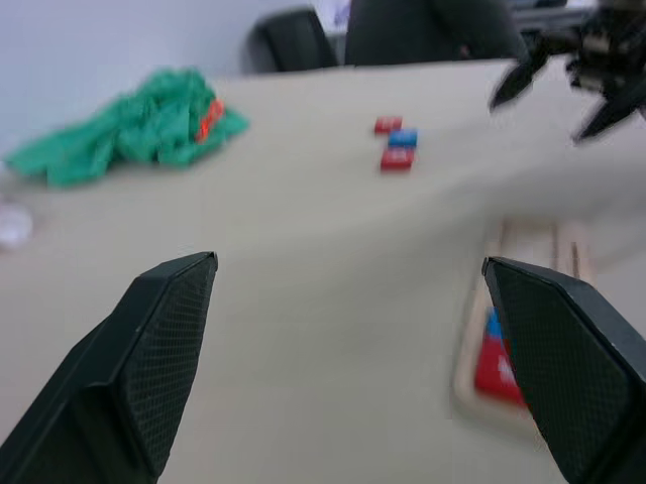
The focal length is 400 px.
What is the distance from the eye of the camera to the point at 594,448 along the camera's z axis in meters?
0.063

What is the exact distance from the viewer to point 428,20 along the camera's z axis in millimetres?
805

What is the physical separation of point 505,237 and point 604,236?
0.217 feet

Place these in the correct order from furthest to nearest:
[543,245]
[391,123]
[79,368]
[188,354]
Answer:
[391,123] > [543,245] > [188,354] > [79,368]

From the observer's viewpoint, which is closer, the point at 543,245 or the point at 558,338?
the point at 558,338

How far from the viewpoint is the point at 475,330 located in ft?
0.674

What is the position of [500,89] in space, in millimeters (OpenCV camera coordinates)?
(154, -135, 341)

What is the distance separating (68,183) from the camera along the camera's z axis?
45.9 cm

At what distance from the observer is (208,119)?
0.511 metres

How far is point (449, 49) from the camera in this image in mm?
822

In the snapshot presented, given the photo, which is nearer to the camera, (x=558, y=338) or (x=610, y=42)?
(x=558, y=338)

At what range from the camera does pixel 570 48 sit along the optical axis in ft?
0.944

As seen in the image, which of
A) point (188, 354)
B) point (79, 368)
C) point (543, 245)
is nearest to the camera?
point (79, 368)

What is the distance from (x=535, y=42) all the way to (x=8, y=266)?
481 mm

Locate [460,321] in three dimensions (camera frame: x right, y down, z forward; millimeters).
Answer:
(78, 44, 223)

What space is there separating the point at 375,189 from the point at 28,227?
1.111 feet

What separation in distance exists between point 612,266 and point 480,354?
122 mm

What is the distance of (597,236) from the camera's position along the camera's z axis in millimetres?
266

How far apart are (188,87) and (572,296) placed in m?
0.530

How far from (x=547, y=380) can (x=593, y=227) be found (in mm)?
250

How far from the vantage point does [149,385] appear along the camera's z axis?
0.064m

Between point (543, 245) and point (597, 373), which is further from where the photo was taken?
point (543, 245)

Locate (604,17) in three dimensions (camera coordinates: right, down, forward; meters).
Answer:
(0.186, -0.150, 0.259)
